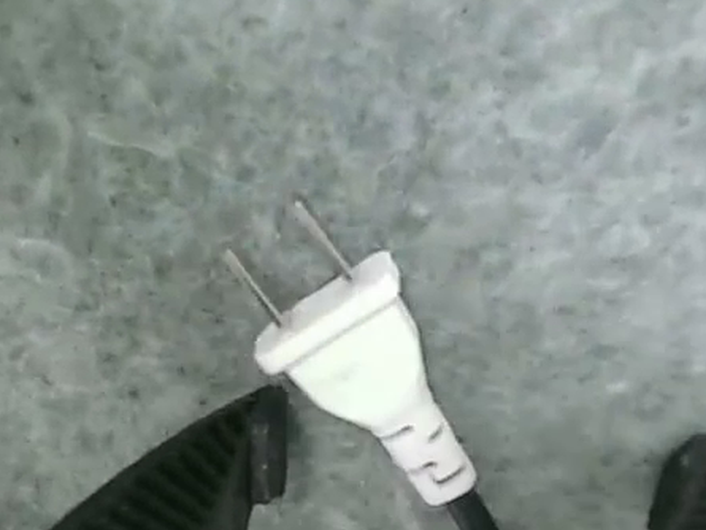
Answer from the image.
1. Please tell me the depth of the loose plug seen at [348, 343] as seen from the camera.
About 0.112 m
2. How far is the spot at [240, 127] from where the picture was taken?
About 0.108 m
3. Is the distance from the camera to the spot at [156, 518] smaller than the distance from the camera to the spot at [5, 267]?
Yes
4. Guess how far the spot at [313, 506] is from the lens.
About 0.128 m
5. What's the z-distance of the spot at [460, 429] from the camera?
About 0.121 m
